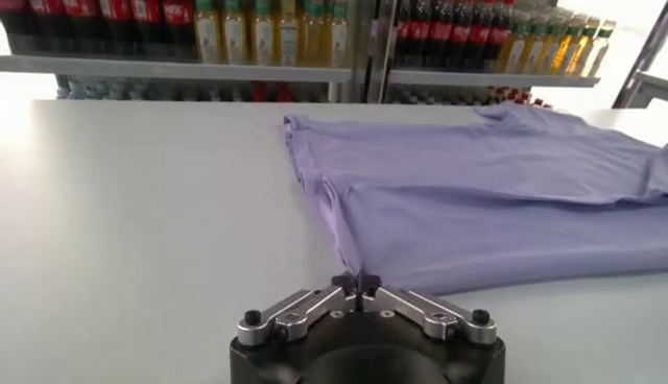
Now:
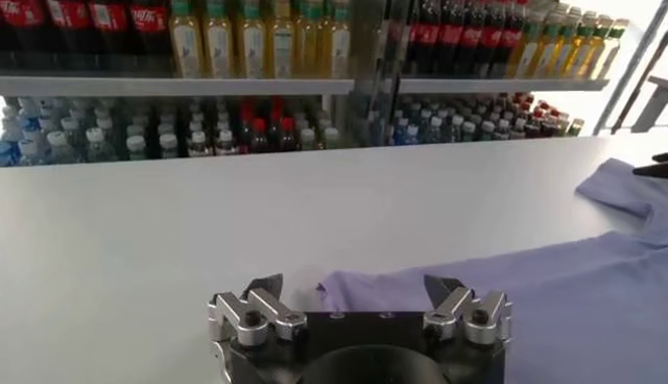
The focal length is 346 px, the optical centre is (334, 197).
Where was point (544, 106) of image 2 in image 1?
[538, 102]
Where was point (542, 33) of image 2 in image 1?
[529, 32]
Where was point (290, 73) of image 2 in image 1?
[295, 62]
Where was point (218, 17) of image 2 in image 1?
[234, 12]
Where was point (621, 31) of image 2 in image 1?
[609, 32]
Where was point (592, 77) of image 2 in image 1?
[583, 75]
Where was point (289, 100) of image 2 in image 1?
[297, 90]
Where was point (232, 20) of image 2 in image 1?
[246, 15]
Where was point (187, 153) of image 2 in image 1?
hidden
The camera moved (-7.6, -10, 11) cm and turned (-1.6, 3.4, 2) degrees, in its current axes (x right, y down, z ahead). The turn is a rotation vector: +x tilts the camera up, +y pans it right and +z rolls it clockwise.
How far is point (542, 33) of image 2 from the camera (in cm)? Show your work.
In image 1: (529, 32)
Lens distortion: small
Corrected for the turn = (529, 32) rotated by (1.6, -3.4, -2) degrees = (499, 19)
Disparity in x = 499 - 542 = -43 px
Pixels from centre = 499 - 334 = 165 px
Depth = (focal length * move right - pixels from centre * move ahead) / disparity = (346 * (-7.6) - 165 * 11) / (-43) = (-2629.6 - 1815) / (-43) = -4444.6 / (-43) = 103.4 cm
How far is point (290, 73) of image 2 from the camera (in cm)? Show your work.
In image 1: (295, 62)
Lens distortion: small
Corrected for the turn = (295, 62) rotated by (1.6, -3.4, -2) degrees = (269, 51)
Disparity in y = 51 - 73 = -22 px
Pixels from centre = 51 - 197 = -146 px
Depth = (focal length * move down - pixels from centre * move ahead) / disparity = (346 * (-10) - (-146) * 11) / (-22) = (-3460 - (-1606)) / (-22) = -1854 / (-22) = 84.3 cm
